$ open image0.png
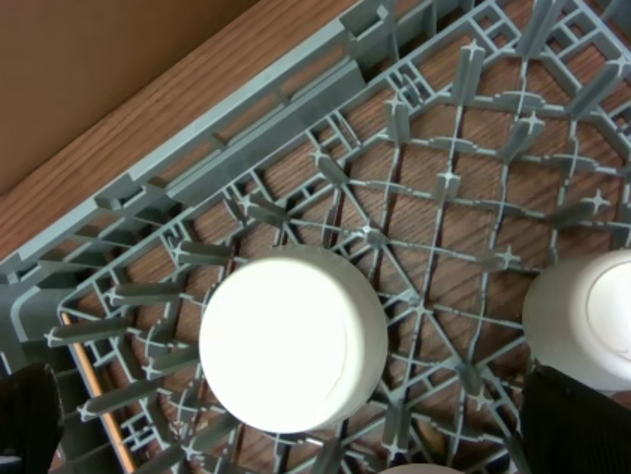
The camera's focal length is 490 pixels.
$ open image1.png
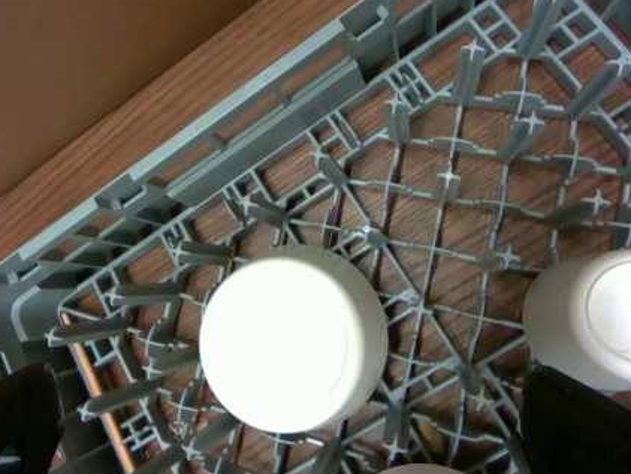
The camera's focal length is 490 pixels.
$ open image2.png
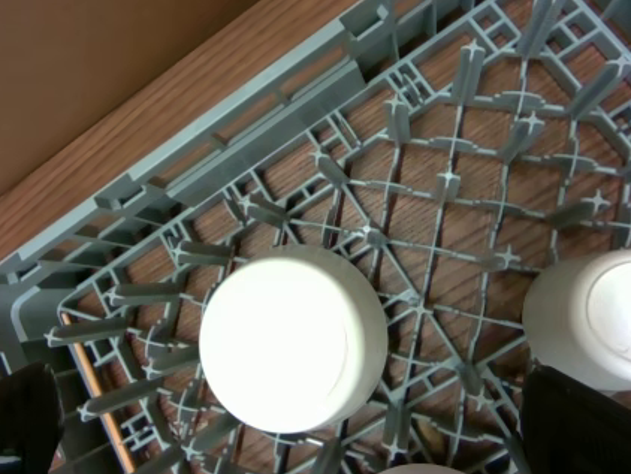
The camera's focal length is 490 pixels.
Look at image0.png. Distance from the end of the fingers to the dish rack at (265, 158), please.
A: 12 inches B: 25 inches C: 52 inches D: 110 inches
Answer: A
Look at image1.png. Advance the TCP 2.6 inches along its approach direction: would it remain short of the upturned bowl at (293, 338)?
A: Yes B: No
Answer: A
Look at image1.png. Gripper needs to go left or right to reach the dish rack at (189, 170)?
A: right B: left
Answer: B
